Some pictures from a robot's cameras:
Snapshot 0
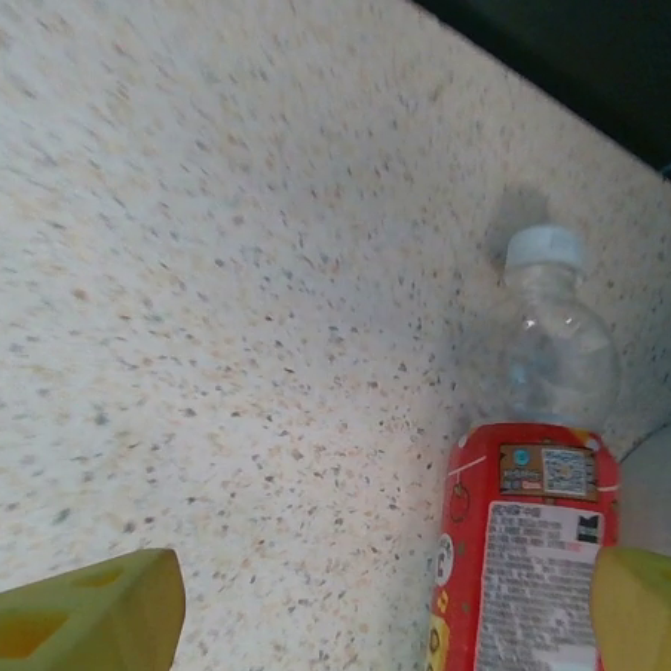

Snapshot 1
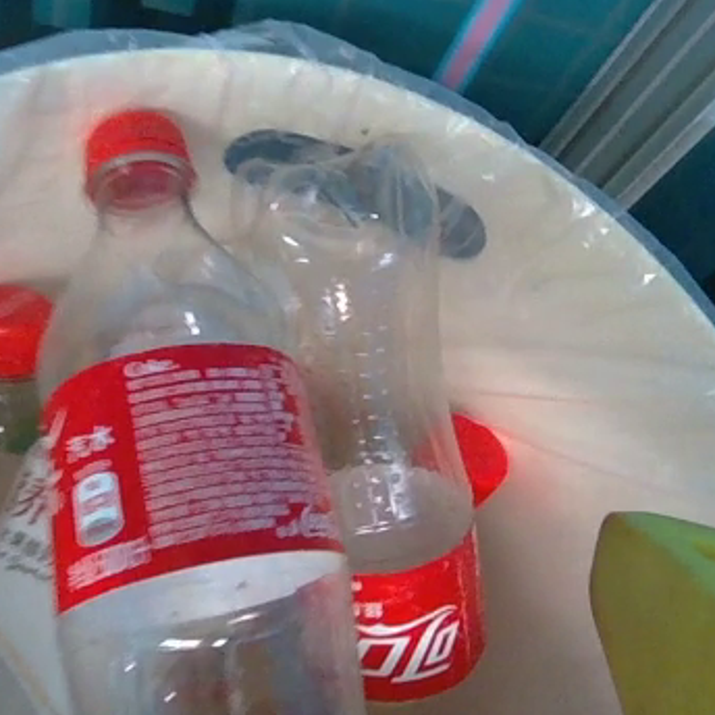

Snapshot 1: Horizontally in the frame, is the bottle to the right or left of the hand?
Left.
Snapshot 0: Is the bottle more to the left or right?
Right.
